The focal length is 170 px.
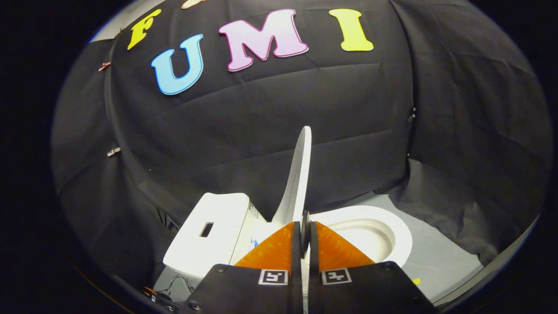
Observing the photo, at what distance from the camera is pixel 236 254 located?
361 mm

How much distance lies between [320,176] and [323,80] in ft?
2.009

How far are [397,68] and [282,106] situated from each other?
2.236 feet

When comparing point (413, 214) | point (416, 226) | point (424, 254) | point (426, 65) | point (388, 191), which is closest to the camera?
point (426, 65)

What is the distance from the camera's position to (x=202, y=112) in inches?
31.10

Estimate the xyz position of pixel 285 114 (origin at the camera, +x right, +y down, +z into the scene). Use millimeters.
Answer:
(27, -230, 794)

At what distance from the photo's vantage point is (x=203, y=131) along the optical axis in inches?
33.16

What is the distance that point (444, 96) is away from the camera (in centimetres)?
46.1

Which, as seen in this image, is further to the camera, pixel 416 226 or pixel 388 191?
pixel 388 191

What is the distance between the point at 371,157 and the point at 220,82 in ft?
3.139

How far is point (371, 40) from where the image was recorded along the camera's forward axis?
0.561 meters

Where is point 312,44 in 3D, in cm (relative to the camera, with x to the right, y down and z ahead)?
(13.0, -59.4, 61.3)

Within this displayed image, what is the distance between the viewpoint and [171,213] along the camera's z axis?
3.458ft

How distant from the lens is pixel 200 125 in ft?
2.707

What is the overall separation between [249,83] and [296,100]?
24.5 cm

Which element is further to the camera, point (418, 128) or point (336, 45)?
point (418, 128)

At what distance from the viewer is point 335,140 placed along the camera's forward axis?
2.809 ft

